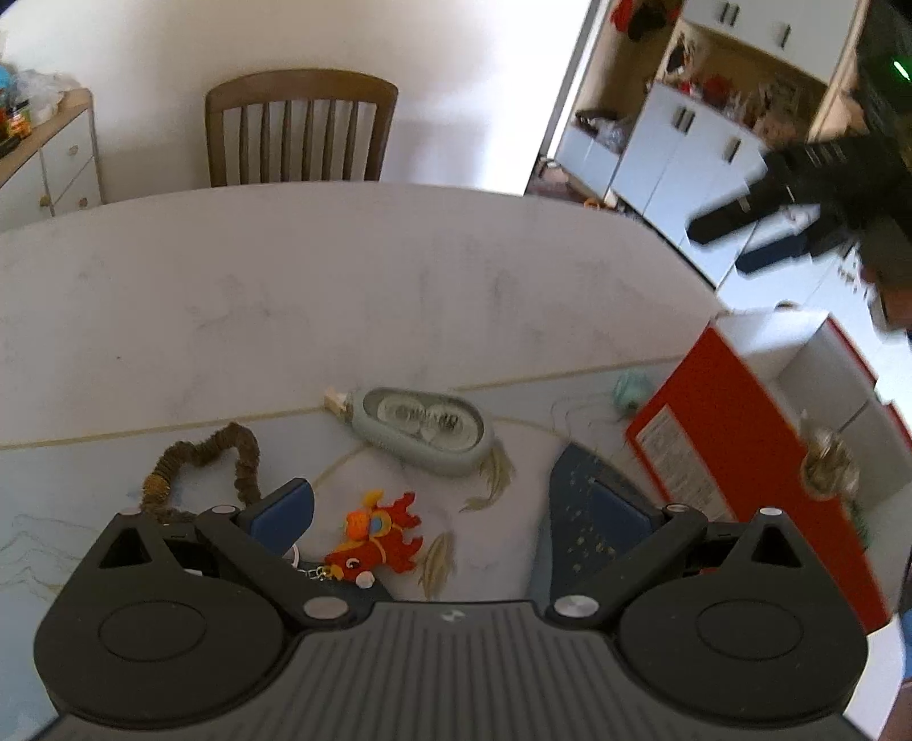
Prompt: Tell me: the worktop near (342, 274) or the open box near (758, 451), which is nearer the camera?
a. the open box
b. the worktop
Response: a

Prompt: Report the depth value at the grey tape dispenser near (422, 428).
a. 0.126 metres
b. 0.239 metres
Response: b

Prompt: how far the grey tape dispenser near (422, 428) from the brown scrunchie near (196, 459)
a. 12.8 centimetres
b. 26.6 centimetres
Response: a

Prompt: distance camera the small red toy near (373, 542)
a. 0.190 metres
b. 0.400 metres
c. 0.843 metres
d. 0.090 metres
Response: a

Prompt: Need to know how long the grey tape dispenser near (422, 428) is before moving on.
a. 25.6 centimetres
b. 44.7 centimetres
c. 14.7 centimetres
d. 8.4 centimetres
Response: d

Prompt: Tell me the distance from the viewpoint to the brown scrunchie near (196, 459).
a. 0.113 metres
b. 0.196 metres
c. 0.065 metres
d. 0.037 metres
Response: b

